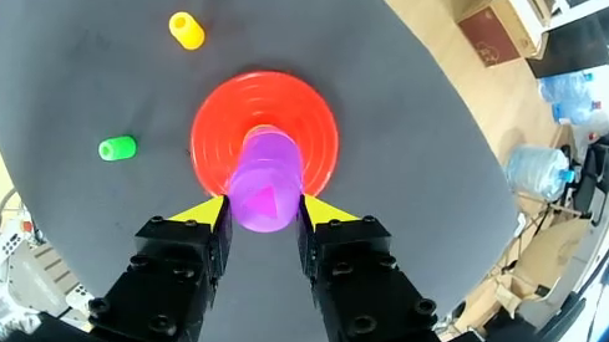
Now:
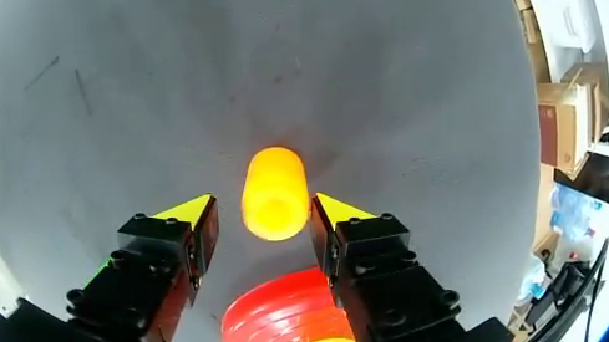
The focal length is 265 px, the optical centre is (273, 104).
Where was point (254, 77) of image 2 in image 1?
[176, 8]
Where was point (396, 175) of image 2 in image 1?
[248, 23]
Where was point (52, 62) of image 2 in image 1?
[85, 43]
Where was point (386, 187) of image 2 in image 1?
[246, 29]
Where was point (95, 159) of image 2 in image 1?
[113, 75]
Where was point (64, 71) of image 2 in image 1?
[93, 43]
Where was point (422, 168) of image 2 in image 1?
[261, 16]
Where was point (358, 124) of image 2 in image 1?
[221, 9]
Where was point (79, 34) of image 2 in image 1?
[99, 24]
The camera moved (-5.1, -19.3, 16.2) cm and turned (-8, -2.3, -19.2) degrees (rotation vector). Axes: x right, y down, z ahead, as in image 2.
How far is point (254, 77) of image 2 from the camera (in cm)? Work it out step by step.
In image 1: (176, 8)
Lens distortion: too large to triangulate
Depth by eye ≈ 14.4 cm
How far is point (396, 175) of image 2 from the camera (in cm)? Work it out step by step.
In image 1: (248, 23)
Lens distortion: too large to triangulate
Depth by eye ≈ 14.5 cm
